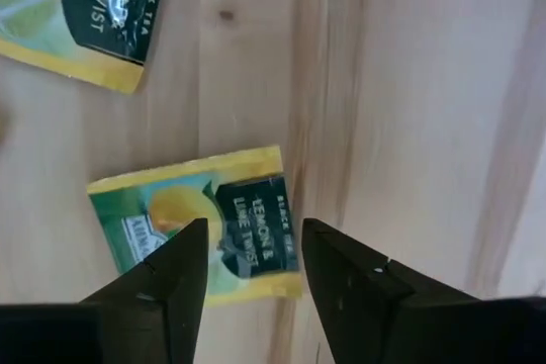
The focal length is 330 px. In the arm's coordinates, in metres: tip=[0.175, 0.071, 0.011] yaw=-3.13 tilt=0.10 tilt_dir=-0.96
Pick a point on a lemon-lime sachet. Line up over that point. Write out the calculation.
Lemon-lime sachet: pixel (226, 188)
Spot straight below the gripper: (261, 214)
Offset right in the image ≈ -0.013 m
Offset up in the image ≈ 0.011 m
Image right, in the arm's axes = (cos(yaw), sin(yaw)) = (cos(-3.13), sin(-3.13)) = (-1.000, -0.012)
Image up, in the arm's axes = (-sin(yaw), cos(yaw)) = (0.012, -1.000)
Move = offset right × image right + offset up × image up = -0.013 × (-1.000, -0.012) + 0.011 × (0.012, -1.000) = (0.013, -0.011) m
New position = tip + move = (0.175, 0.071) + (0.013, -0.011) = (0.188, 0.060) m
Distance to move = √(0.013² + (-0.011)²) = 0.017 m
Lined up already (within 0.02 m)? 0.017 < 0.02, so yes
